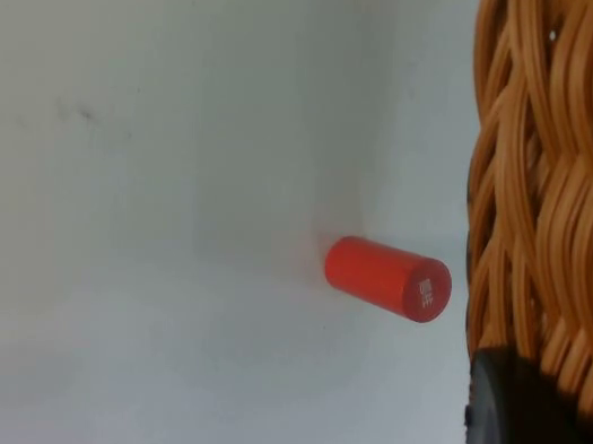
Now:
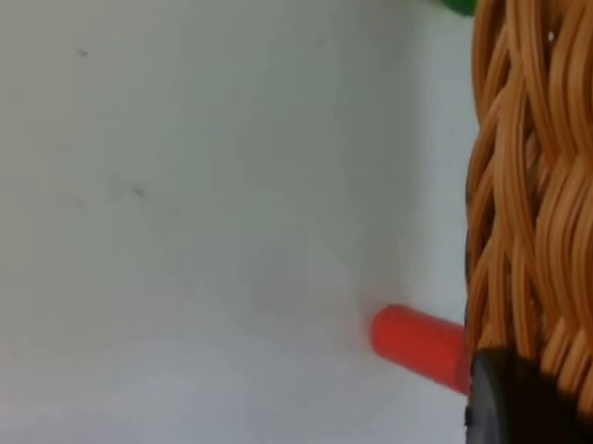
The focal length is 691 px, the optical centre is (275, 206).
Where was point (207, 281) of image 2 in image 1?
[160, 208]
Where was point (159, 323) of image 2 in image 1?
[111, 248]
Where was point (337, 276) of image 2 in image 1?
[294, 206]
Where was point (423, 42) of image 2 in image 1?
out of view
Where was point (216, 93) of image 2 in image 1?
[170, 13]
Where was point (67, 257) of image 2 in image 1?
[13, 178]
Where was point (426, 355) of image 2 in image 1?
[379, 284]
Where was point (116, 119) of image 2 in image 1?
[64, 36]
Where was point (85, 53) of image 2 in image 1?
out of view
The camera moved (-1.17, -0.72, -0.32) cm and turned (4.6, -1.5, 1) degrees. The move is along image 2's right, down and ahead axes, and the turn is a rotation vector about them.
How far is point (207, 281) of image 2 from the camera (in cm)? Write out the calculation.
Same point in image 1: (160, 208)
Lens distortion: small
Corrected for the turn = (160, 208) rotated by (-4.6, 1.5, -1) degrees = (179, 265)
Parallax in x = 179 - 207 = -28 px
Pixels from centre = 179 - 275 = -96 px
Depth = (focal length * move right - pixels from centre * move ahead) / parallax = (691 * (-1.17) - (-96) * (-0.32)) / (-28) = (-808.47 - 30.72) / (-28) = -839.19 / (-28) = 30.0 cm
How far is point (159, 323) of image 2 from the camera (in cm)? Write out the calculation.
Same point in image 1: (111, 248)
Lens distortion: small
Corrected for the turn = (111, 248) rotated by (-4.6, 1.5, -1) degrees = (130, 306)
Parallax in x = 130 - 159 = -29 px
Pixels from centre = 130 - 275 = -145 px
Depth = (focal length * move right - pixels from centre * move ahead) / parallax = (691 * (-1.17) - (-145) * (-0.32)) / (-29) = (-808.47 - 46.4) / (-29) = -854.87 / (-29) = 29.5 cm
